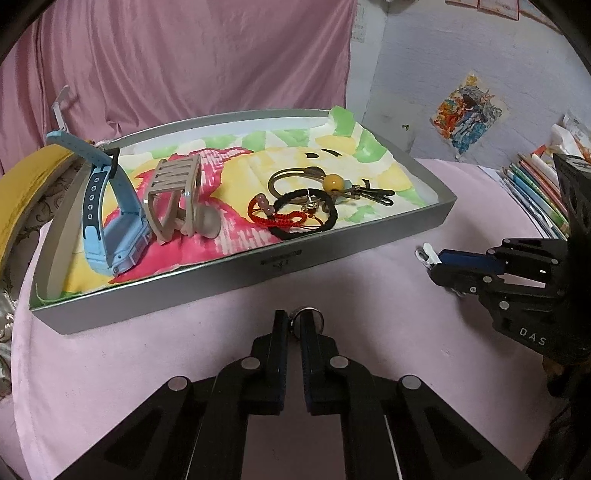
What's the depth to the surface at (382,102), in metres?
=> around 1.161 metres
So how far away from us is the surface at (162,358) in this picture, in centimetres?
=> around 10.0 centimetres
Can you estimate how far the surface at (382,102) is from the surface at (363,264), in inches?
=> around 54.9 inches
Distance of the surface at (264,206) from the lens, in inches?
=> around 6.7 inches
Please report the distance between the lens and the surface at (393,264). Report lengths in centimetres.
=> around 16.4 centimetres
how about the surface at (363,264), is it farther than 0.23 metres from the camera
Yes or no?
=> no
